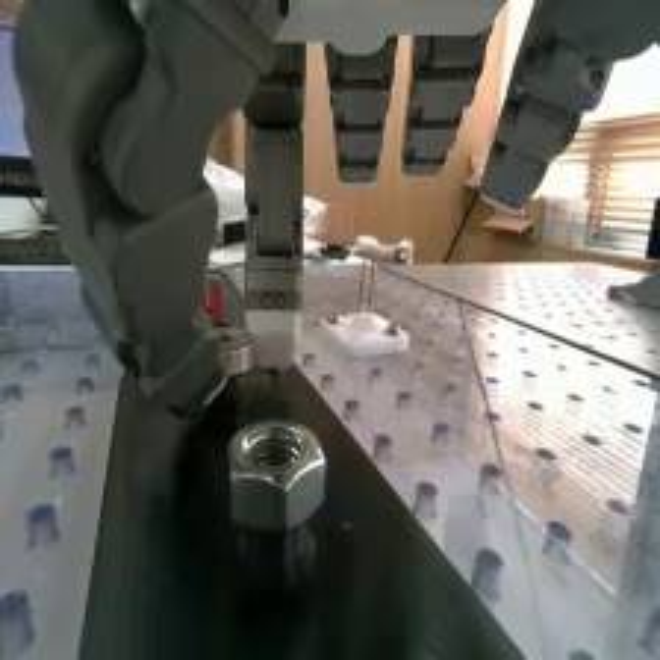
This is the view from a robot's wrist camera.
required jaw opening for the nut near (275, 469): 1.7 cm
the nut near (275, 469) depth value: 7.4 cm
